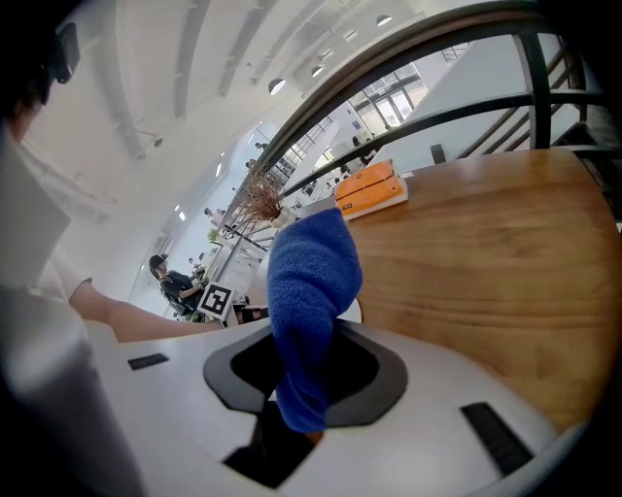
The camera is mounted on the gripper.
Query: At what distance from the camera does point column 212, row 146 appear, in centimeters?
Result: Looks like 307.1 cm.
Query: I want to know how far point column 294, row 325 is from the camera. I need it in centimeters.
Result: Roughly 7.3 cm from the viewpoint.
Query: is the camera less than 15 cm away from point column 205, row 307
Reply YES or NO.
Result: NO
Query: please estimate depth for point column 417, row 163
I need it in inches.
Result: Its depth is about 56.4 in.
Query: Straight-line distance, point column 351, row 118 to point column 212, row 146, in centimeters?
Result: Best guess: 606.6 cm.
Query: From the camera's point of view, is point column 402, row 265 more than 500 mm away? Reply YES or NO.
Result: NO
